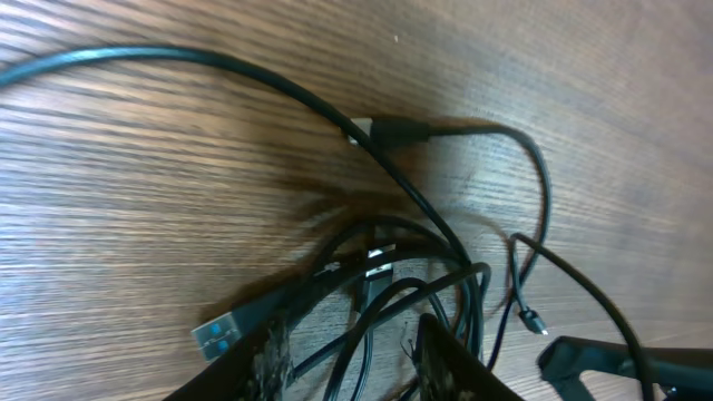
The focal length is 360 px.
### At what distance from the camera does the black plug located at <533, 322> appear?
21.2 cm

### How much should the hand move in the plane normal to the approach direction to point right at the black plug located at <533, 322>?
10.5 cm to the right, 8.5 cm down

